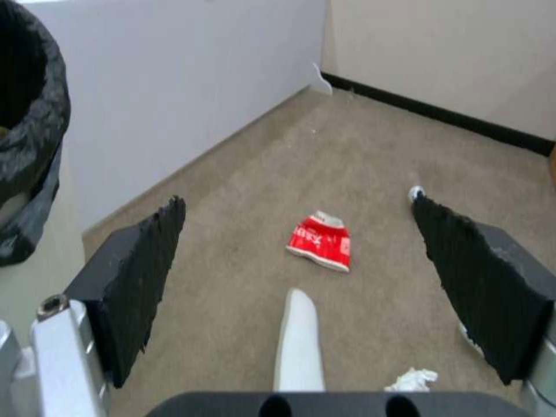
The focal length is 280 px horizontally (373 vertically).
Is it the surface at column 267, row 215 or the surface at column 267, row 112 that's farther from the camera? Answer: the surface at column 267, row 112
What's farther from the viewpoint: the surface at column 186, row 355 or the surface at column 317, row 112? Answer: the surface at column 317, row 112
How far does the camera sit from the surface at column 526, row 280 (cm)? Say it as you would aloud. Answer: seven centimetres
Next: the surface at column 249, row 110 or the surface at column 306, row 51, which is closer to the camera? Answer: the surface at column 249, row 110
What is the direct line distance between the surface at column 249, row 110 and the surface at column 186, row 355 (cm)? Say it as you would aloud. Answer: eighty-one centimetres
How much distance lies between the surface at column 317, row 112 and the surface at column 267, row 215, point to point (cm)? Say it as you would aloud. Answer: sixty-seven centimetres
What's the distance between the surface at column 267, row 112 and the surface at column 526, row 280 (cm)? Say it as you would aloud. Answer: one hundred twenty-six centimetres
